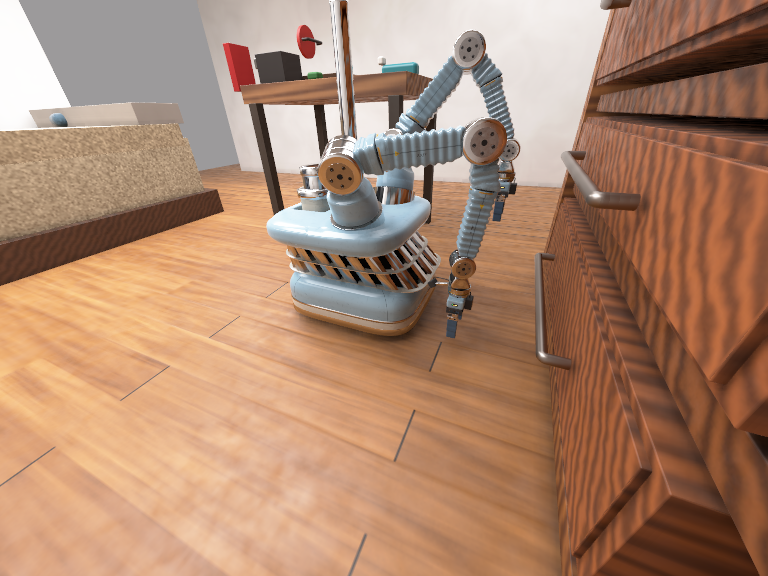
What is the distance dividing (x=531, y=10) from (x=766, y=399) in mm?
3210

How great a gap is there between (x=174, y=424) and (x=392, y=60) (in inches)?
132.38

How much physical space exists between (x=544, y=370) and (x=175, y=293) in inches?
58.12

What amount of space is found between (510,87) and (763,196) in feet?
9.901

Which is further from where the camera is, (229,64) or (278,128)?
(278,128)

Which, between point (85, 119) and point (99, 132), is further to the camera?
point (85, 119)

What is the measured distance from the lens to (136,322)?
111.0cm

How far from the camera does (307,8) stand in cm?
290.4

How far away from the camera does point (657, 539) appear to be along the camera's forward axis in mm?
303

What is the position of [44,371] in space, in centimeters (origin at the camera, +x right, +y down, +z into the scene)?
(-105.5, 26.0, 90.3)

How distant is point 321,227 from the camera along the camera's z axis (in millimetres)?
860

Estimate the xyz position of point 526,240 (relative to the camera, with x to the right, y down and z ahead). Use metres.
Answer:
(0.829, -0.276, 1.689)

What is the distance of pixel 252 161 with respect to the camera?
4.087m

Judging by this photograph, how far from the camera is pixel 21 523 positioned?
559 mm

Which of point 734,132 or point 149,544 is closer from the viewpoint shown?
point 734,132

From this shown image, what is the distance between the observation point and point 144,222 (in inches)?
74.69

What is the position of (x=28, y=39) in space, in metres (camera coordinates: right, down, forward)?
(-2.694, -1.883, 2.202)

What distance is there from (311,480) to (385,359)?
1.246 feet

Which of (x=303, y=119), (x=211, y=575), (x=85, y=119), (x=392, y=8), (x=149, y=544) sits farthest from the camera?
(x=303, y=119)

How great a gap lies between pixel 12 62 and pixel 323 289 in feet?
10.716

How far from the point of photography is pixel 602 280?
60.5 centimetres

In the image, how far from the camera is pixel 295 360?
91.2 cm

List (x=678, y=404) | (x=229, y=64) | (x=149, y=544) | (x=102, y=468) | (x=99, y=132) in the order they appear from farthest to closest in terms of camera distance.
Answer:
(x=99, y=132) > (x=229, y=64) > (x=102, y=468) > (x=149, y=544) > (x=678, y=404)
